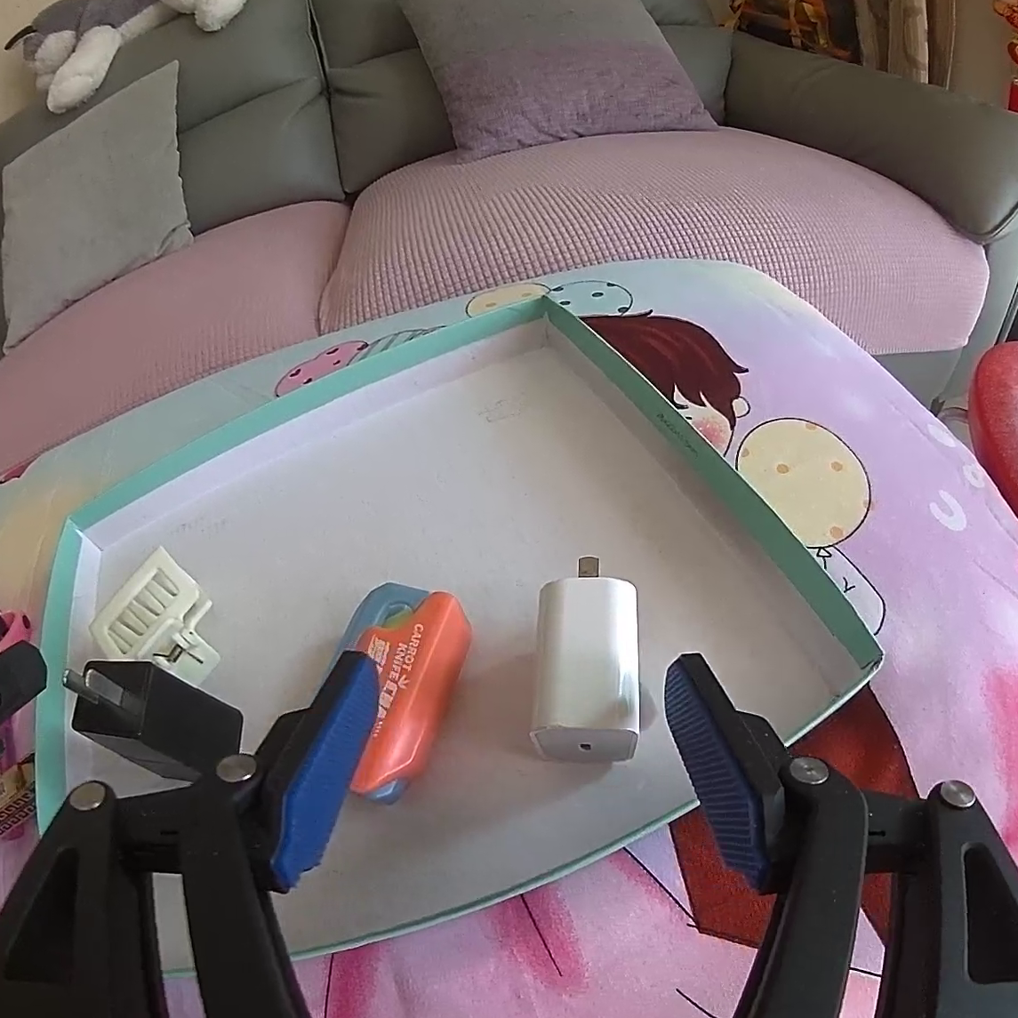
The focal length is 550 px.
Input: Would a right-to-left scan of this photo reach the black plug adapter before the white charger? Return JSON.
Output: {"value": "no"}
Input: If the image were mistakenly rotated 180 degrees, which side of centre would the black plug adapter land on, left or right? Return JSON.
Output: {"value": "right"}
